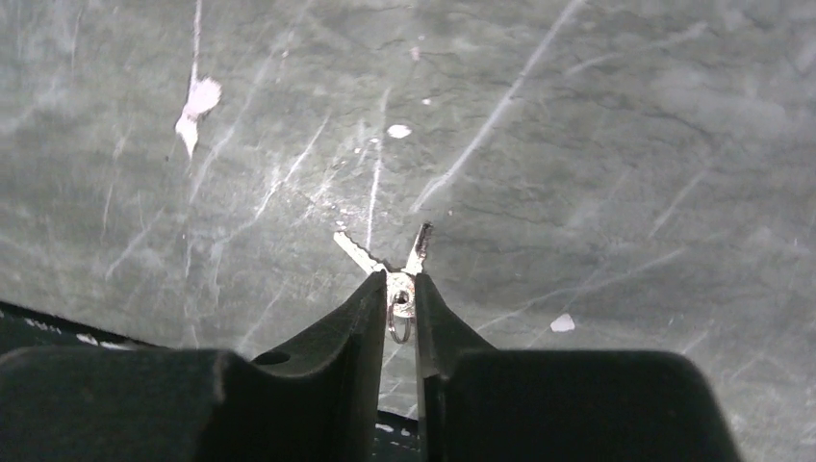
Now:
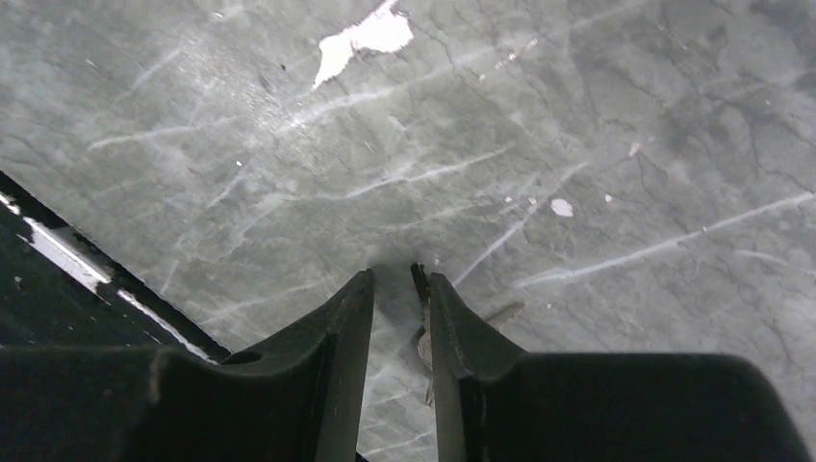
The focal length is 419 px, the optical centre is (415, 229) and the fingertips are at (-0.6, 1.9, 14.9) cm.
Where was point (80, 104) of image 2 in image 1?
[86, 254]
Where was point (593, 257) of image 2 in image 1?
[453, 153]
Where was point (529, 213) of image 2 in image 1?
[379, 150]
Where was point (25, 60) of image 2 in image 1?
[49, 246]
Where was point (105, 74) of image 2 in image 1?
[87, 227]
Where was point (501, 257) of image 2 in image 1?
[385, 196]
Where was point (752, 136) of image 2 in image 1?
out of view
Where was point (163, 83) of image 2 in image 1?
[116, 212]
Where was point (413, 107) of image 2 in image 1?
[253, 130]
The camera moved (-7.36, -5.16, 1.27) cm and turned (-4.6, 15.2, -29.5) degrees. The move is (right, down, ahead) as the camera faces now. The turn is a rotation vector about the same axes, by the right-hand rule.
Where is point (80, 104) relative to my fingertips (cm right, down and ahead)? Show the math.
In image 1: (86, 254)
Lens distortion: small
Corrected for the turn = (86, 254) rotated by (4.6, -15.2, 29.5) degrees = (-97, -30)
Shift in x = -97 − 80 = -177 px
Pixels from centre = -97 − 415 = -512 px
Depth = (focal length × move right − pixels from centre × move ahead) ÷ shift = (419 × (-7.36) − (-512) × 1.27) ÷ (-177) = (-3083.84 − (-650.24)) ÷ (-177) = -2433.6 ÷ (-177) = 13.7 cm
Right of the camera = (x − centre x) × depth ÷ focal length = (80 − 415) × 13.7 ÷ 419 = -11.0 cm
Down from the camera = (y − centre y) × depth ÷ focal length = (104 − 229) × 13.7 ÷ 419 = -4.1 cm
From the fingertips = (right, down, depth) − fingertips = (-11.0, -4.1, 13.7) − (-0.6, 1.9, 14.9) = (-10.4, -6.0, -1.2) cm
Between the fingers? no
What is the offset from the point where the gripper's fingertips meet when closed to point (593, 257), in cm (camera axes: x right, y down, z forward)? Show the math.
In image 1: (453, 153)
Lens distortion: small
Corrected for the turn = (453, 153) rotated by (4.6, -15.2, 29.5) degrees = (388, 120)
Shift in x = 388 − 593 = -205 px
Pixels from centre = 388 − 415 = -27 px
Depth = (focal length × move right − pixels from centre × move ahead) ÷ shift = (419 × (-7.36) − (-27) × 1.27) ÷ (-205) = (-3083.84 − (-34.29)) ÷ (-205) = -3049.55 ÷ (-205) = 14.9 cm
Right of the camera = (x − centre x) × depth ÷ focal length = (593 − 415) × 14.9 ÷ 419 = 6.3 cm
Down from the camera = (y − centre y) × depth ÷ focal length = (257 − 229) × 14.9 ÷ 419 = 1.0 cm
From the fingertips = (right, down, depth) − fingertips = (6.3, 1.0, 14.9) − (-0.6, 1.9, 14.9) = (6.9, -0.9, 0.0) cm
Between the fingers? no
